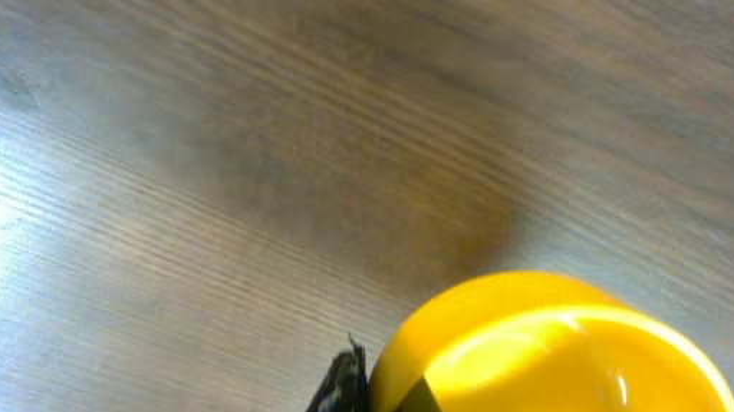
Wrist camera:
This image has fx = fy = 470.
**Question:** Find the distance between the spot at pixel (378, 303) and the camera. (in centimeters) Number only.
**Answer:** 12

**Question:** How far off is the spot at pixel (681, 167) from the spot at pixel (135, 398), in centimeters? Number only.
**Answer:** 16

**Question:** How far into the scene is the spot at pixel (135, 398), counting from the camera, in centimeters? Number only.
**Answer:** 13

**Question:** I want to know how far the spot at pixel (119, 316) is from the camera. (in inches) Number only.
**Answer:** 5

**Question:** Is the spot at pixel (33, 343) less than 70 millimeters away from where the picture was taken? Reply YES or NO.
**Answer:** NO

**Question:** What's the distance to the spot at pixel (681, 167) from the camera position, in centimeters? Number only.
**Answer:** 11

